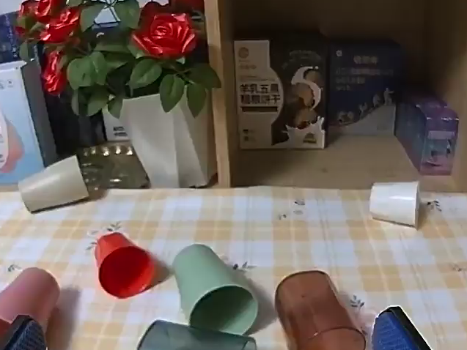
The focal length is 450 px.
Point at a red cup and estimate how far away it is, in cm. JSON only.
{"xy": [124, 266], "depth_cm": 52.0}
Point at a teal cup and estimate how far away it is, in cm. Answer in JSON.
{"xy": [206, 289], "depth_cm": 41.3}
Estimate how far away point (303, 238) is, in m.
0.583
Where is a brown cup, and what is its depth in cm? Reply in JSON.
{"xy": [324, 342], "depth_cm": 36.1}
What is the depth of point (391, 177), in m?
0.755
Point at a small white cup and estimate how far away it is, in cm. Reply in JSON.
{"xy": [394, 200], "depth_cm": 56.8}
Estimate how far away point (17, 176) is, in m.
0.848
